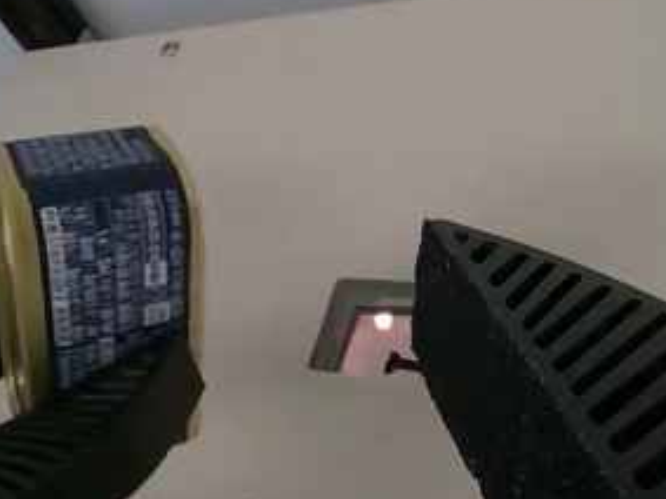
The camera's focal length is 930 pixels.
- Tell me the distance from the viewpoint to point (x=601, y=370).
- The camera is 9.4 centimetres from point (x=601, y=370).
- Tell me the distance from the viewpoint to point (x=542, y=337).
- The camera is 9.9 centimetres from point (x=542, y=337).
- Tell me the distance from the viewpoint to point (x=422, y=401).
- The camera is 40.1 centimetres from point (x=422, y=401).
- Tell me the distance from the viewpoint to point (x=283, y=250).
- The camera is 48.3 centimetres from point (x=283, y=250).
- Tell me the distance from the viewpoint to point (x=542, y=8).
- The camera is 51.5 centimetres from point (x=542, y=8).
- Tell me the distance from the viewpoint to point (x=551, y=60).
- The camera is 48.9 centimetres from point (x=551, y=60).
